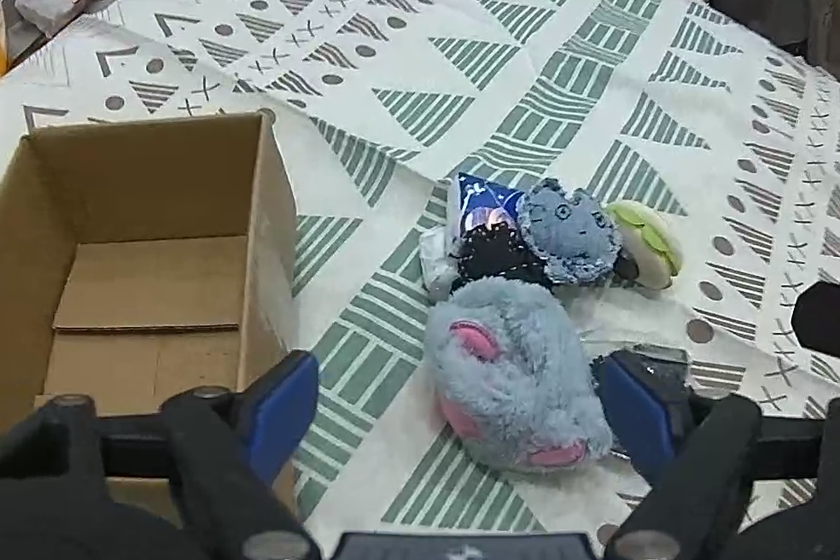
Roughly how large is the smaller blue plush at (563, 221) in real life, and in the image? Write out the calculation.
Actual span ≈ 6.3 cm
Opposite edges: (539, 183), (600, 280)
Span in the image = √((600 − 539)² + (280 − 183)²) = 115 px
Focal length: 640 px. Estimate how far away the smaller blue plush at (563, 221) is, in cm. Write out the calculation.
Distance from the camera = focal length × actual span / span in the image = 640 × 6.3 / 115 = 35.1 cm
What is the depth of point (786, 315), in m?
0.388
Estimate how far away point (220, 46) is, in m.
0.506
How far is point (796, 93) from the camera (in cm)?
55.4
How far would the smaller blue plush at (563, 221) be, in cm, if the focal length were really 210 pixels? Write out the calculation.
Distance from the camera = focal length × actual span / span in the image = 210 × 6.3 / 115 = 11.5 cm
